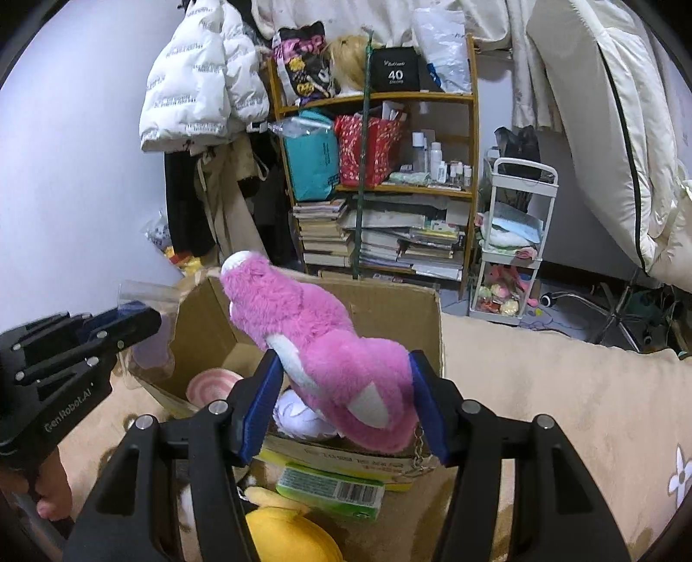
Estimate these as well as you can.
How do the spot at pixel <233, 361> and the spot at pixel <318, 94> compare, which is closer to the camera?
the spot at pixel <233, 361>
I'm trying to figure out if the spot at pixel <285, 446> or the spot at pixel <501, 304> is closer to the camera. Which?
the spot at pixel <285, 446>
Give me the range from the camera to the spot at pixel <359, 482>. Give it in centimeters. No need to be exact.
15 centimetres
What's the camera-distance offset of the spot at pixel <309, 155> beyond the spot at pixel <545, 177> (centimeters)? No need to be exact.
30 centimetres
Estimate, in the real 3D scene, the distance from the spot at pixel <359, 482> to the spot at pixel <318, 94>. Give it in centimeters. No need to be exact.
103 centimetres
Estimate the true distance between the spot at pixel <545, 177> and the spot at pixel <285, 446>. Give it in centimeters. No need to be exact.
78 centimetres
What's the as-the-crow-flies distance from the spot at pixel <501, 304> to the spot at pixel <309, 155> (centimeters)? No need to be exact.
85 centimetres
